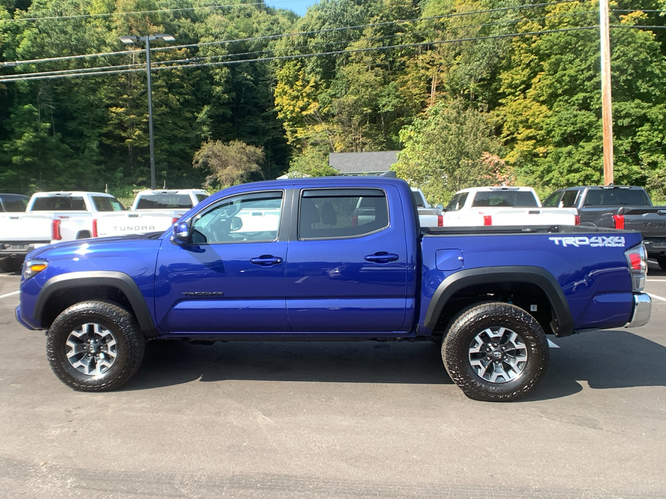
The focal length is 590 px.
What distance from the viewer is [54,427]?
4366 mm

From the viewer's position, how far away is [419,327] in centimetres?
508

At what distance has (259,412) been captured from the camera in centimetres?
474

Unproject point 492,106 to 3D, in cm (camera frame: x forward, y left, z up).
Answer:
(6011, -1571, 1422)

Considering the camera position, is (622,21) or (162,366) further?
(622,21)

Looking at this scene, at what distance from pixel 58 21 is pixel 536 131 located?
154 feet

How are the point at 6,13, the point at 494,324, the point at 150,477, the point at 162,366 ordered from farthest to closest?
1. the point at 6,13
2. the point at 162,366
3. the point at 494,324
4. the point at 150,477

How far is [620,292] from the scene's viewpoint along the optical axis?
5.09m

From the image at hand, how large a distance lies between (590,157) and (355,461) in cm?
4086

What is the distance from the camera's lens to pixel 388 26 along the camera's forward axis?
68.8m

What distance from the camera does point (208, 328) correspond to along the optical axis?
515 cm

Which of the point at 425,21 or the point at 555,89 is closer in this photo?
the point at 555,89

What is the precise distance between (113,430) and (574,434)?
3.38 metres

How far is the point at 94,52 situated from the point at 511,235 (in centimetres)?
6459

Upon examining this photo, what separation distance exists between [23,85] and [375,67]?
38.2 m

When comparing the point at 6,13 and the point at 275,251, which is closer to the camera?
the point at 275,251

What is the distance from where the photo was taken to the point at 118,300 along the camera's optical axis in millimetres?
5369

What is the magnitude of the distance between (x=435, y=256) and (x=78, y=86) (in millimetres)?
63126

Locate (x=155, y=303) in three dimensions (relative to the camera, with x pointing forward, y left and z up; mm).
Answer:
(5098, 1562, -473)

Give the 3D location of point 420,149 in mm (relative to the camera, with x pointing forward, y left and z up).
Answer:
(31952, -4627, 5326)

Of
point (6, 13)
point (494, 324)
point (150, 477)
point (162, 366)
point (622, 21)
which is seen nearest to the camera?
point (150, 477)

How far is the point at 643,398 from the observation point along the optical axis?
5179mm

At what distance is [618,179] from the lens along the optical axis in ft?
131
